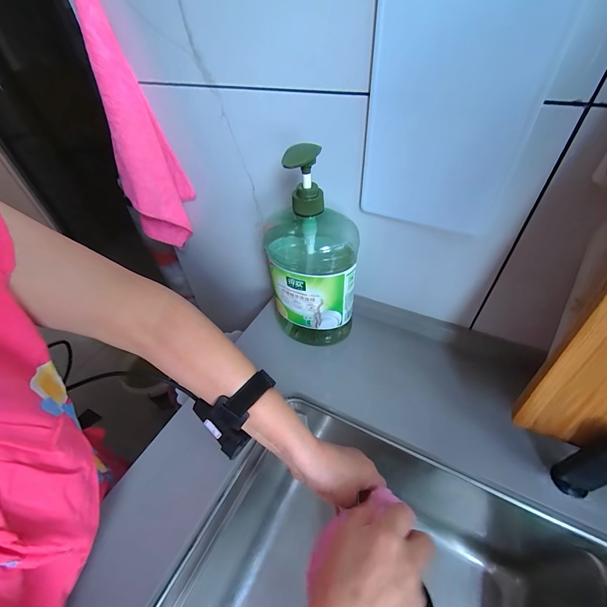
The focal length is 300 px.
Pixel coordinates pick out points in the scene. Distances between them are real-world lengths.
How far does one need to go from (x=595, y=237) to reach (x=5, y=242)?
0.48 metres

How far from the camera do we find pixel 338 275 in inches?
14.36

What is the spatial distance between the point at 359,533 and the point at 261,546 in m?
0.30

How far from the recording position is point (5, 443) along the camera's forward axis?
178 millimetres

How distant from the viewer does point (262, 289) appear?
2.013ft

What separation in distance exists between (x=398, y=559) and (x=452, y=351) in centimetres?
29.2

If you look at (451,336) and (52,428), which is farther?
(451,336)

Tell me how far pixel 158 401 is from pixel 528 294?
1314 mm

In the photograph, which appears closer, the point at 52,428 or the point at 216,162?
the point at 52,428

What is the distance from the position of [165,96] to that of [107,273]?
393 millimetres

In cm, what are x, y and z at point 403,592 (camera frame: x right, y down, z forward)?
(7.2, 20.9, 21.6)

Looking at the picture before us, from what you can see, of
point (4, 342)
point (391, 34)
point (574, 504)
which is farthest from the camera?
point (391, 34)

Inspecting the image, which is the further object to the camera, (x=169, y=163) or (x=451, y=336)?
(x=169, y=163)

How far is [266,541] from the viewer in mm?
460

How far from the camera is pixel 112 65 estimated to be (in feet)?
1.31

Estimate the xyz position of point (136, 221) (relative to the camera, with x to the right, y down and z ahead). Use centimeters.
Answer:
(-36.0, -17.7, 64.4)

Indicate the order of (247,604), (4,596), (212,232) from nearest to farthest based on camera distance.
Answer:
1. (4,596)
2. (247,604)
3. (212,232)

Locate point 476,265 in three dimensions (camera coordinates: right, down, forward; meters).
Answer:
(0.219, -0.048, 0.377)

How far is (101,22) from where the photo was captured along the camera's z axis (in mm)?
379

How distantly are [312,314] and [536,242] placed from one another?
0.27 m

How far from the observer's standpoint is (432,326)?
0.45 m

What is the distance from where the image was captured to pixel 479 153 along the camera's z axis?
0.40 m

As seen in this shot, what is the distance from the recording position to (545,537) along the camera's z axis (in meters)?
0.34
